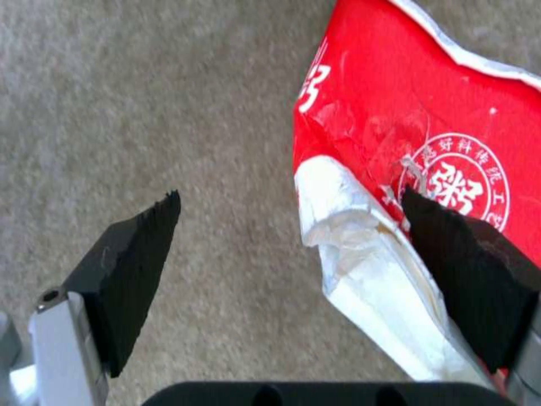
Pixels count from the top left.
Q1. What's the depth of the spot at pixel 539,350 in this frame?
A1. 6.8 cm

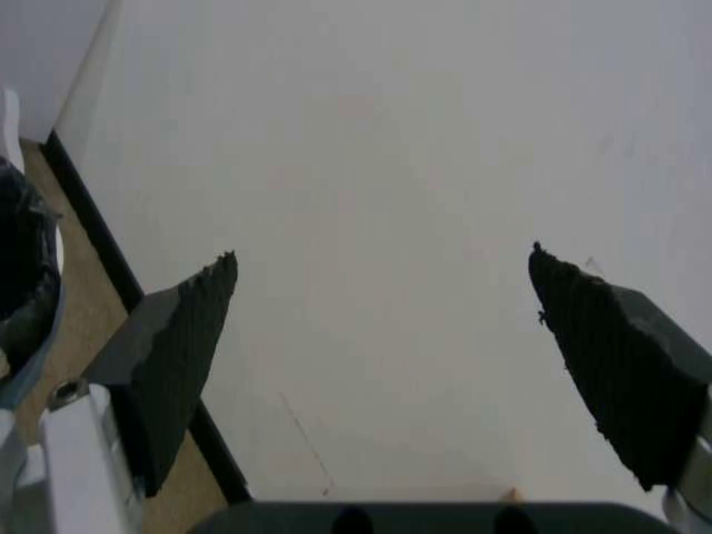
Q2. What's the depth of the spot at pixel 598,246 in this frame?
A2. 51.0 cm

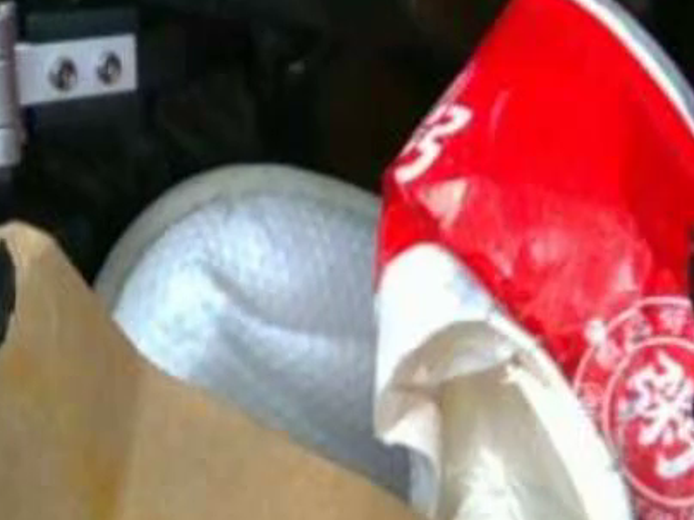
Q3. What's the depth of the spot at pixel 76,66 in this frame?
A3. 18.2 cm

